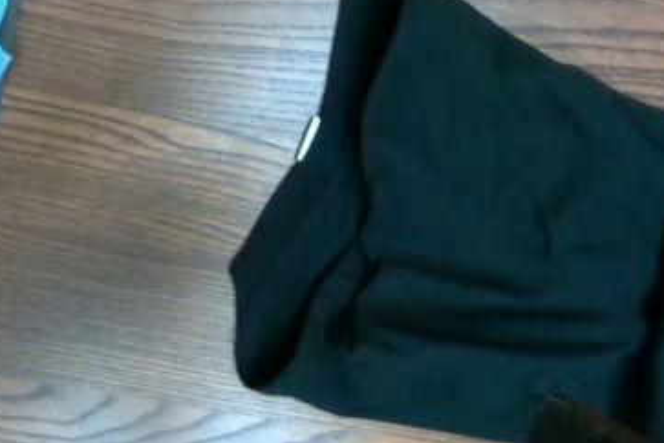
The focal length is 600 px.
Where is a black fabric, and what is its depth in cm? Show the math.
Position in the image: (525, 242)
Endpoints: (492, 439), (629, 99)
Apparent size = sqrt((629 - 492)^2 + (439 - 99)^2) = 367 px
Actual size ≈ 21.3 cm
Distance from the camera = focal length * actual size / apparent size = 600 * 21.3 / 367 = 34.8 cm
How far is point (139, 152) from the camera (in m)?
0.322
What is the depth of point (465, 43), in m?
0.311
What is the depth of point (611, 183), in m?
0.333
